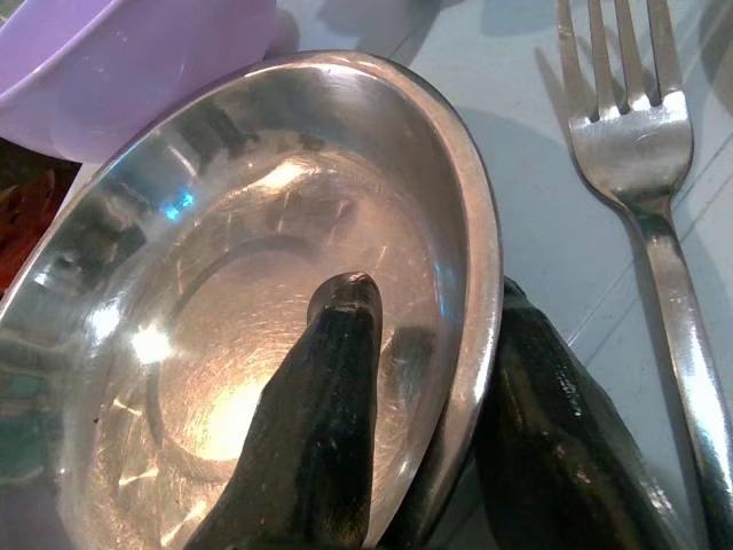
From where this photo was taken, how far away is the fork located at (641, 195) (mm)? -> About 106 millimetres from the camera.
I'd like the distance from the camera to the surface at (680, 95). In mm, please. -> 111 millimetres.
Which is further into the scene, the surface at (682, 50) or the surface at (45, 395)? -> The surface at (45, 395) is the more distant one.
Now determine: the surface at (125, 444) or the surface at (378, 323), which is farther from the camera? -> That would be the surface at (125, 444).
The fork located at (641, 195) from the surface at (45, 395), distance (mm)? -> approx 197 millimetres
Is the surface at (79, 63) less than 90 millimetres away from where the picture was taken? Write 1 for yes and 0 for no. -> 0
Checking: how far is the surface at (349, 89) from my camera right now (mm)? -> Around 131 millimetres.
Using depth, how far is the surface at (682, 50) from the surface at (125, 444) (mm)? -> Close to 200 millimetres.
